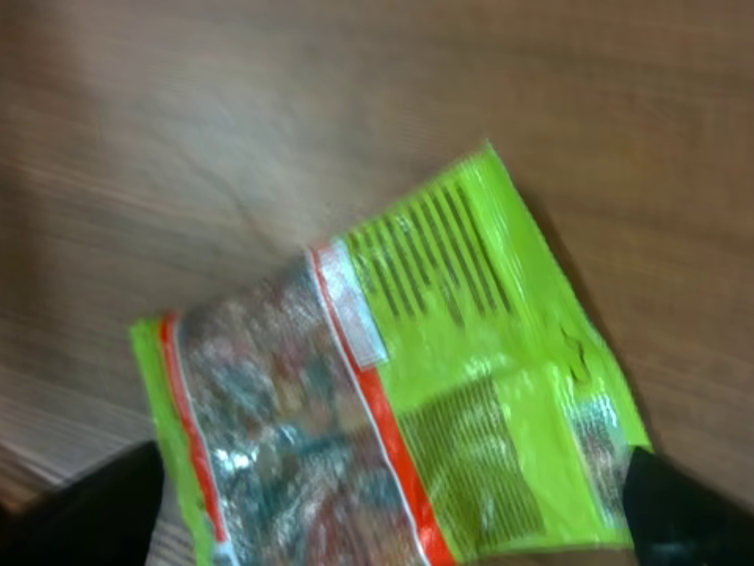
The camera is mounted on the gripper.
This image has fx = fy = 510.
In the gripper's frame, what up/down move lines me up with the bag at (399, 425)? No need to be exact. down: 6 cm
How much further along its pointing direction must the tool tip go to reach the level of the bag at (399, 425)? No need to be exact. 8 cm
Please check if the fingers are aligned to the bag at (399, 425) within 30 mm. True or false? false
